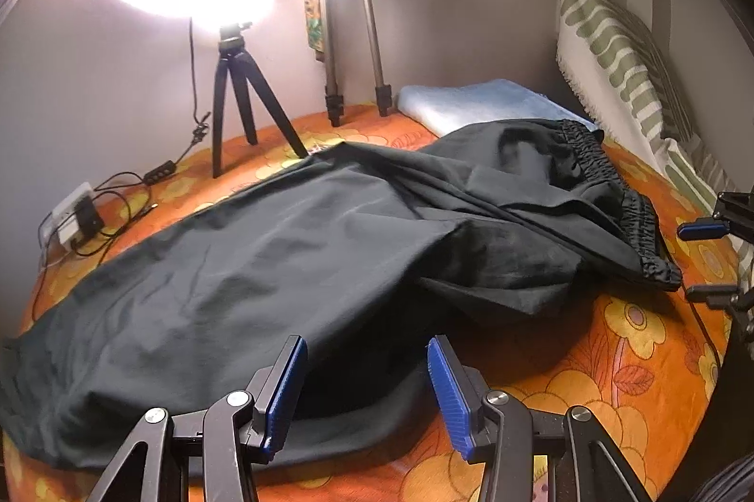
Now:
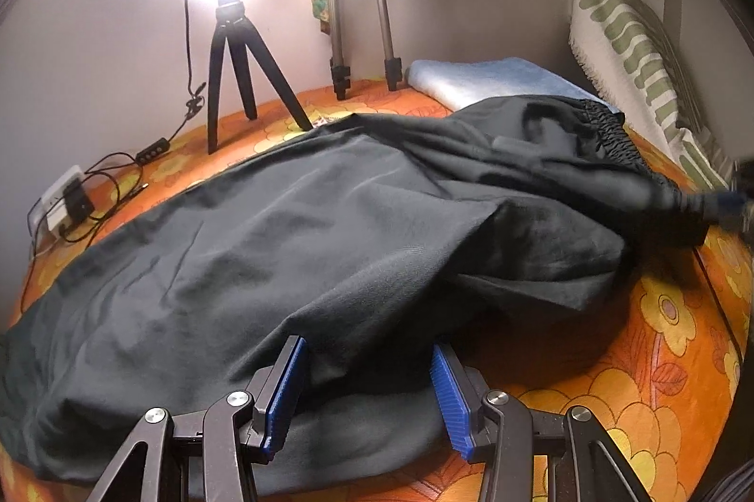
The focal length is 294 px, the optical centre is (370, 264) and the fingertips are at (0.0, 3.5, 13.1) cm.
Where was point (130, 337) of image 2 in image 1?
[152, 341]
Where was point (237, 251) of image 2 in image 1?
[244, 271]
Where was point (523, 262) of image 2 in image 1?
[479, 272]
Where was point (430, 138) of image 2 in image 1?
[410, 171]
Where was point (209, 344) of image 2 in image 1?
[223, 347]
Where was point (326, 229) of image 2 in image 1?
[319, 250]
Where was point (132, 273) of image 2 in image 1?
[148, 286]
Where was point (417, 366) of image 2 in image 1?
[396, 363]
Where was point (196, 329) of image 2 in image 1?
[212, 336]
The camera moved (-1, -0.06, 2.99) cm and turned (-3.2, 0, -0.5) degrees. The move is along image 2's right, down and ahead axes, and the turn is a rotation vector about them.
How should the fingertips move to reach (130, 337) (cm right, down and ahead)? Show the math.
Same point in image 1: (152, 341)
Lens distortion: too large to triangulate
Depth ≈ 11.1 cm
Right of the camera ≈ -12.4 cm
Down from the camera ≈ 3.8 cm
Offset = (right, down, depth) − fingertips = (-12.4, 3.8, 11.1) − (0.0, 3.5, 13.1) = (-12.4, 0.3, -2.0) cm
Is that point where the fingertips would close? no
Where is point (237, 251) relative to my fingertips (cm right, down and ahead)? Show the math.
Same point in image 1: (244, 271)
Lens distortion: small
Without the rotation = (244, 271) rotated by (3.2, 0, 0.5) degrees = (244, 253)
Disparity in x = 244 − 237 = 7 px, too small to triangulate
Depth ≈ 14.4 cm
Right of the camera ≈ -7.0 cm
Down from the camera ≈ -0.7 cm
Offset = (right, down, depth) − fingertips = (-7.0, -0.7, 14.4) − (0.0, 3.5, 13.1) = (-7.0, -4.2, 1.3) cm
Is that point where the fingertips would close? no
